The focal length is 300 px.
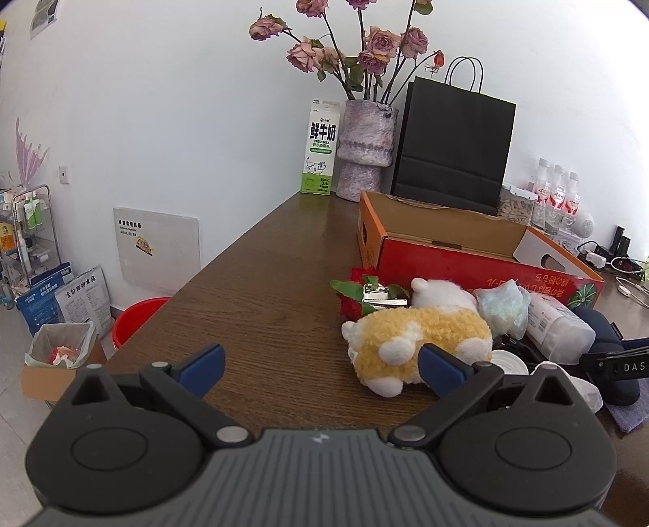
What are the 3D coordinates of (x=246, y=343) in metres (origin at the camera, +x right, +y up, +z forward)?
(-0.059, -0.056, 0.226)

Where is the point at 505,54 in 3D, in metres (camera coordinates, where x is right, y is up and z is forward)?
(0.488, 0.578, 0.537)

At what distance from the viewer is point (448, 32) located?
0.550 metres

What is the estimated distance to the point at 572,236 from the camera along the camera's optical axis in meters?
0.578

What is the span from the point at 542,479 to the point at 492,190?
2.325ft

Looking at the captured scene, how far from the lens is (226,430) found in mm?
60

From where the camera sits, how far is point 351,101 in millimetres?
599

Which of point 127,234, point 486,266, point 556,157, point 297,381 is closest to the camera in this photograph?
point 297,381

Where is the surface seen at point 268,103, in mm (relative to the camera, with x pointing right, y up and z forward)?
(-146, 457, 728)

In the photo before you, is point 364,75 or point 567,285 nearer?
point 567,285

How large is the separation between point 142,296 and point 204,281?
3.392ft

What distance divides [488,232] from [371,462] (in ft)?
1.697

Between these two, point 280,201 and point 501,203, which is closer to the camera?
point 501,203

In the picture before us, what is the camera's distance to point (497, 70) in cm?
56.6

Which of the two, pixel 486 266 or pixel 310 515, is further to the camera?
pixel 486 266

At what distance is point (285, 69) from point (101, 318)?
125.6 cm

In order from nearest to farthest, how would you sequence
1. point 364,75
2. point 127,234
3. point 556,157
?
point 364,75 → point 556,157 → point 127,234

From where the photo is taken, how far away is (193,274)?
1004mm

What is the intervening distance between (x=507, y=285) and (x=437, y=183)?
45.3 centimetres

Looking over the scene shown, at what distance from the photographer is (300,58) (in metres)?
0.470

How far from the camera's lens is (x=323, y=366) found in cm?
21.5

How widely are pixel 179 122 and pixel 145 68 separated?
0.891ft

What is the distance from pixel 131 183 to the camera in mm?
903
